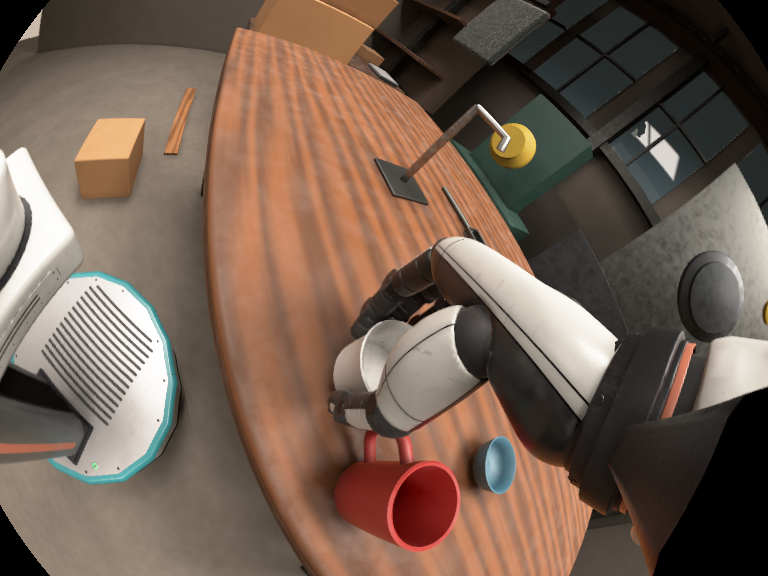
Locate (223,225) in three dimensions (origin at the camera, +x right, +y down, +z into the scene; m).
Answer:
(-0.173, -0.067, 0.245)

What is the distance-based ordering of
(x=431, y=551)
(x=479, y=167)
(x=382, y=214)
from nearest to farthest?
(x=431, y=551), (x=382, y=214), (x=479, y=167)

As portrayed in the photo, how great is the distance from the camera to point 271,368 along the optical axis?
216mm

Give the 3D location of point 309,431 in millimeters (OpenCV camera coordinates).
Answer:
(-67, 128, 208)

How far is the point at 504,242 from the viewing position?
81.1cm

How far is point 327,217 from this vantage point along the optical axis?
35.0cm

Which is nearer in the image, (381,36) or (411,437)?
(411,437)

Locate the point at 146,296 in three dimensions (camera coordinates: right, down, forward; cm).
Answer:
(-94.7, 3.4, 76.2)

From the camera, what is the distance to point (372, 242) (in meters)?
0.384

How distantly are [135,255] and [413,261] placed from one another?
48.66 inches

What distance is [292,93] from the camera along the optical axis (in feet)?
1.533

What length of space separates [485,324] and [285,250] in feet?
0.808

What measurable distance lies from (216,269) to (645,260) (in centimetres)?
214.2

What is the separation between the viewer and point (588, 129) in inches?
72.76

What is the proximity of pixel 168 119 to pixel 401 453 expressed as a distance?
7.011 ft

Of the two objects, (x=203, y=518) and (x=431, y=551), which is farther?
(x=203, y=518)

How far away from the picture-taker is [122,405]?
409mm

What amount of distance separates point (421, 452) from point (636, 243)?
1971mm

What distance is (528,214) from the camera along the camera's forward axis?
2.573 m

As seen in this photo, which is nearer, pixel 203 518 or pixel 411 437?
pixel 411 437

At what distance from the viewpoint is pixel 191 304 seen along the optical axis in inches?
34.85

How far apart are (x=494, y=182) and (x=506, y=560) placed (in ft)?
7.192

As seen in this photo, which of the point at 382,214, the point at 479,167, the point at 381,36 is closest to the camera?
the point at 382,214
